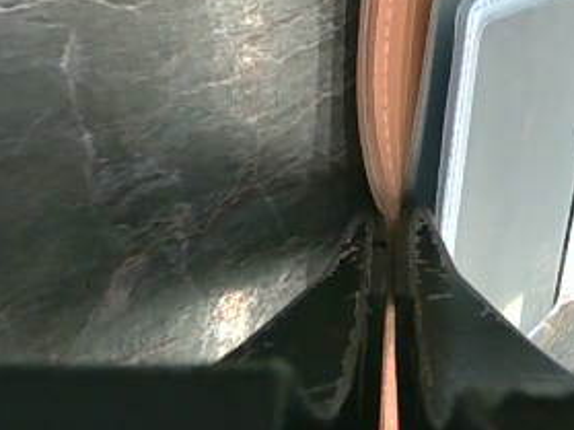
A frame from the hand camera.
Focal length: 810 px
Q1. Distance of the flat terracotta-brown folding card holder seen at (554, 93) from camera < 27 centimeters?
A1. Yes.

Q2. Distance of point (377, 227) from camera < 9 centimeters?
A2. No.

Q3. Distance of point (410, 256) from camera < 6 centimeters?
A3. No.

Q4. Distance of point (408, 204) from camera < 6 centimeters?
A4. No.

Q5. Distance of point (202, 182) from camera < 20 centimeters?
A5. Yes.

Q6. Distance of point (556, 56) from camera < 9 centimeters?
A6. No.

